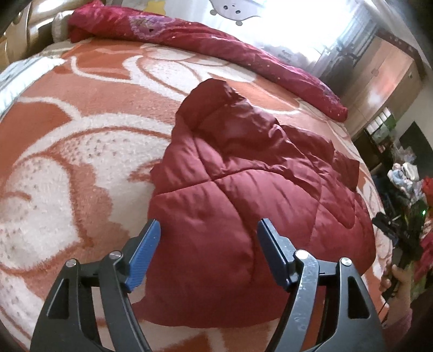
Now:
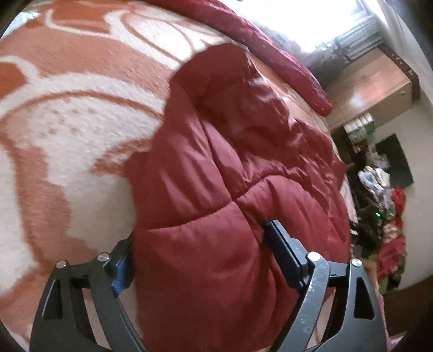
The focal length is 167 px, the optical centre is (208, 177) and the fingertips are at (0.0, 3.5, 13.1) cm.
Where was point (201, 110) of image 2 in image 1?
[197, 133]
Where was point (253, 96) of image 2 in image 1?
[234, 115]
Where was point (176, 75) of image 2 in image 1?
[179, 109]
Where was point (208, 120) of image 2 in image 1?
[201, 137]
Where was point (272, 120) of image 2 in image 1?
[251, 131]
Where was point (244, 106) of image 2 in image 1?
[227, 124]
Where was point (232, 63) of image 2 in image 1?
[215, 93]
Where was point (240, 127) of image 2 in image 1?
[225, 139]
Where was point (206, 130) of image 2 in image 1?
[196, 142]
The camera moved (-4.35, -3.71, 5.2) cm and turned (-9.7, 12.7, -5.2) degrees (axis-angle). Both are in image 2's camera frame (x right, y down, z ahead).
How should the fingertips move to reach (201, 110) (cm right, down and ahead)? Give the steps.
Match in image 1: (197, 133)
Lens distortion: small
Corrected for the turn = (197, 133) rotated by (9.7, -12.7, 5.2) degrees = (163, 96)
Disparity in x = 163 - 201 = -38 px
Pixels from centre = 163 - 208 = -45 px
Depth = (focal length · move right - pixels from centre · move ahead) / disparity = (167 · (-4.35) - (-45) · 5.2) / (-38) = (-726.45 - (-234)) / (-38) = -492.45 / (-38) = 13.0 cm
Right of the camera ≈ -0.5 cm
Down from the camera ≈ -5.4 cm
Offset = (right, down, depth) - fingertips = (-0.5, -5.4, 13.0) - (0.0, 3.5, 13.1) = (-0.5, -8.9, -0.1) cm
Between the fingers? no
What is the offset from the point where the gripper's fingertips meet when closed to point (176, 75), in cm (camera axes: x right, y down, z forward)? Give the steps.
Match in image 1: (179, 109)
Lens distortion: noticeable, but triangulation still works here
Corrected for the turn = (179, 109) rotated by (9.7, -12.7, 5.2) degrees = (143, 62)
Disparity in x = 143 - 176 = -33 px
Pixels from centre = 143 - 208 = -65 px
Depth = (focal length · move right - pixels from centre · move ahead) / disparity = (167 · (-4.35) - (-65) · 5.2) / (-33) = (-726.45 - (-338)) / (-33) = -388.45 / (-33) = 11.8 cm
Right of the camera ≈ -2.6 cm
Down from the camera ≈ -8.4 cm
Offset = (right, down, depth) - fingertips = (-2.6, -8.4, 11.8) - (0.0, 3.5, 13.1) = (-2.6, -11.9, -1.3) cm
Between the fingers? no
